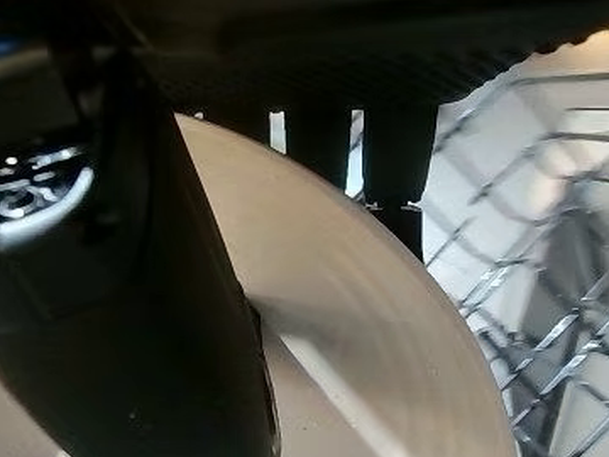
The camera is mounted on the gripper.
Distance to the surface at (352, 227) exceeds distance to the surface at (229, 48) by how much? (in millimetres)
approximately 28mm
Distance to the surface at (347, 236) exceeds distance to the surface at (362, 71) by how much? (in millimetres)
approximately 21mm
Distance to the surface at (479, 444) exceeds distance to the surface at (249, 413) by how much? (in millimetres)
approximately 28mm
Report the point-to-point distance between the surface at (362, 71) and the surface at (479, 444). (in millimetres)
approximately 83mm
Along the viewing direction, how far away is the surface at (126, 393)? (in millimetres)
approximately 66mm
So how far is the surface at (352, 227) from the surface at (126, 393)? (in millimetres)
approximately 49mm
Compute the norm of the vector from the surface at (249, 413) to the surface at (229, 48). (in millimetres)
approximately 56mm
